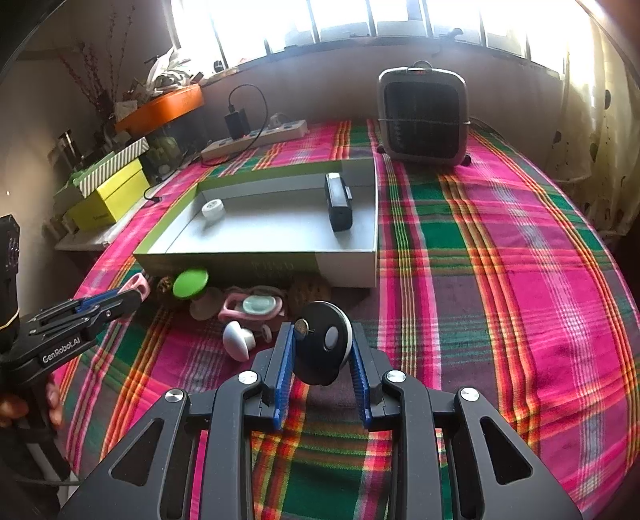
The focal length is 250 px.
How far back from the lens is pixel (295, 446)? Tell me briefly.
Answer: Pixel (295, 446) sits about 0.108 m away.
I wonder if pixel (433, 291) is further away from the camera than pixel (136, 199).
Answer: No
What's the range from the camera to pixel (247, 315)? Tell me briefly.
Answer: Approximately 0.152 m.
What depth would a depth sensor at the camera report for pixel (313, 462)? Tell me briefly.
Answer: 0.100 m from the camera.
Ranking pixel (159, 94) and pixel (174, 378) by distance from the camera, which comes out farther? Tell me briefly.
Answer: My answer is pixel (159, 94).
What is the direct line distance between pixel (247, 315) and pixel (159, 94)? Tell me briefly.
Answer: Around 0.633 m.
